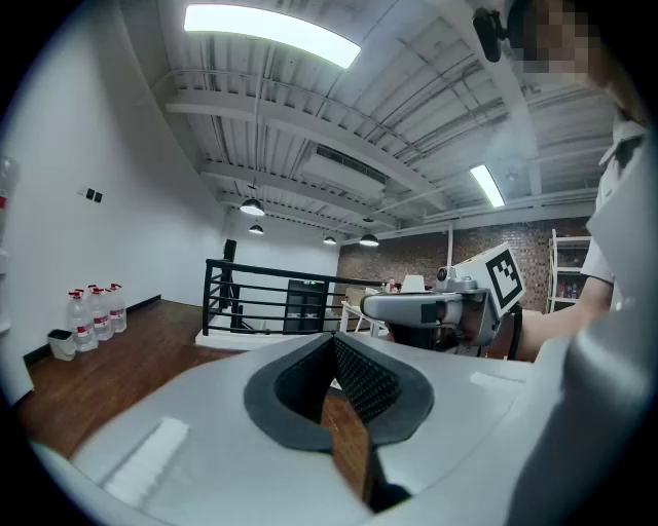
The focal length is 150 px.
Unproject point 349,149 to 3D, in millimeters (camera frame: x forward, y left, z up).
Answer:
(1899, -264, 1497)

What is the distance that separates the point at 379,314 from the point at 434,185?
3.668 meters

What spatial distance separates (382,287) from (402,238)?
3.242 metres

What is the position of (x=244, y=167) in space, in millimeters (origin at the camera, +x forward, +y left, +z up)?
(3023, 1980, 2054)

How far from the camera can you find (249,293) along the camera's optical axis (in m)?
6.374

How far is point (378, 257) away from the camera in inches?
224.61

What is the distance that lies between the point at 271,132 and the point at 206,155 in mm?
1885

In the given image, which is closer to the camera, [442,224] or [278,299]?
[442,224]

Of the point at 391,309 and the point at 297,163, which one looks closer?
the point at 391,309

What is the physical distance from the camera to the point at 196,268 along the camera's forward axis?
3711mm

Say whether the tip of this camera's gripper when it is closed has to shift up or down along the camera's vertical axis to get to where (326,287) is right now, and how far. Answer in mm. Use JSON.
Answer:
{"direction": "down", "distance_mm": 360}

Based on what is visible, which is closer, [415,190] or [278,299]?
[415,190]

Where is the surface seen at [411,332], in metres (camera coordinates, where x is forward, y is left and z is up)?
(0.167, -0.101, -0.094)

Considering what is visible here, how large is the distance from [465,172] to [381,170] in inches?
62.98

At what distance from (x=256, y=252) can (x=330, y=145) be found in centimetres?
589.5

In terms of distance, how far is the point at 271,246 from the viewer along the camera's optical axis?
6830 mm

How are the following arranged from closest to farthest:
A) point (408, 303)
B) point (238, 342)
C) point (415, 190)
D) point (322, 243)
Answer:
1. point (408, 303)
2. point (238, 342)
3. point (415, 190)
4. point (322, 243)

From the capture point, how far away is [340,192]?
12.732 feet

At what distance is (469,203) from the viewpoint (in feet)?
9.609

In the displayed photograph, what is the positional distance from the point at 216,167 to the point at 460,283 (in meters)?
4.282

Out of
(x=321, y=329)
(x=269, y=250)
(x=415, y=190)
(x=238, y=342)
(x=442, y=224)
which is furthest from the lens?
(x=269, y=250)

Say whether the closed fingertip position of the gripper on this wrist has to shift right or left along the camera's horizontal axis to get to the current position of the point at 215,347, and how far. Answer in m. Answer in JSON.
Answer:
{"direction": "left", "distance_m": 1.331}

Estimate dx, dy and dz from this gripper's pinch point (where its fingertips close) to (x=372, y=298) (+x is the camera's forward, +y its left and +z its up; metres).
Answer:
(0.043, -0.036, 0.010)

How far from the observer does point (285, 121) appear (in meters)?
1.496

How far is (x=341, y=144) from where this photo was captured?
1819 millimetres

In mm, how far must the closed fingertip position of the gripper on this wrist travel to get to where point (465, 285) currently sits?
145

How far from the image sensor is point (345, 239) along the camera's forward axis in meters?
7.728
